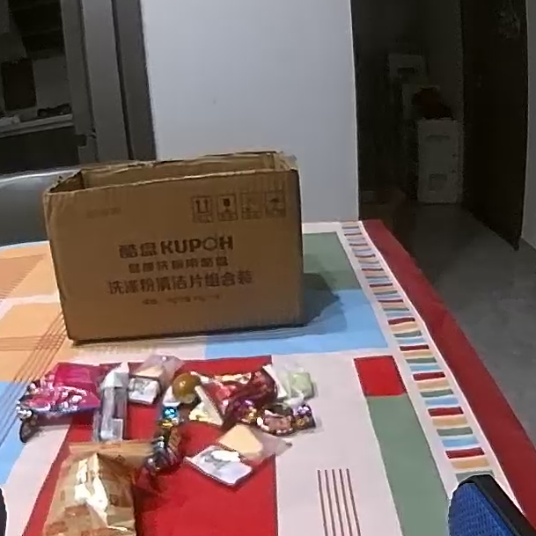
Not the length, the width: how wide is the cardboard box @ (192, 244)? roughly 23.1 cm
